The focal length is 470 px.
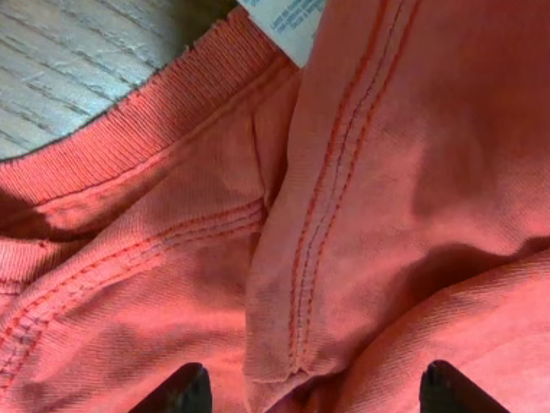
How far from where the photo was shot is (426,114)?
0.110 meters

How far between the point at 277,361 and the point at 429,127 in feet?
0.248

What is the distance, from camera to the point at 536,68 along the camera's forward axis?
105 millimetres

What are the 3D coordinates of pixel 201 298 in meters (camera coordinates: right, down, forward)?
(-0.020, 0.025, 0.129)

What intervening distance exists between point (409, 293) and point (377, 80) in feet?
0.194

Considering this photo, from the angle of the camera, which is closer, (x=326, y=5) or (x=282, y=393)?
(x=326, y=5)

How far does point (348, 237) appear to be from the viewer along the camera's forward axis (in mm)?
120

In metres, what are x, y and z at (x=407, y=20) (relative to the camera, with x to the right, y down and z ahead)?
(0.029, -0.041, 0.101)

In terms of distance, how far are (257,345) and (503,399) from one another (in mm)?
87

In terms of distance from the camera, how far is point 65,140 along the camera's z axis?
116 millimetres

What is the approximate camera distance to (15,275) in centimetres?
12.4

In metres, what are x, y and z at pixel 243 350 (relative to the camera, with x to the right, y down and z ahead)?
(-0.009, 0.042, 0.138)

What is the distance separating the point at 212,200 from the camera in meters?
0.117

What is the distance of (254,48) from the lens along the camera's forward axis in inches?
4.26

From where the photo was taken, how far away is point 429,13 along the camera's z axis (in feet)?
0.335

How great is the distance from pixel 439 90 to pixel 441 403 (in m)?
0.070

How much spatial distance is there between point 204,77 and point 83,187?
0.041m

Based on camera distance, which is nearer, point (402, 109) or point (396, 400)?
point (402, 109)

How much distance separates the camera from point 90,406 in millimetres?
142

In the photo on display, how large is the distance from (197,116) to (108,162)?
0.081 ft

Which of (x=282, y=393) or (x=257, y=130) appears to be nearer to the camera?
(x=257, y=130)
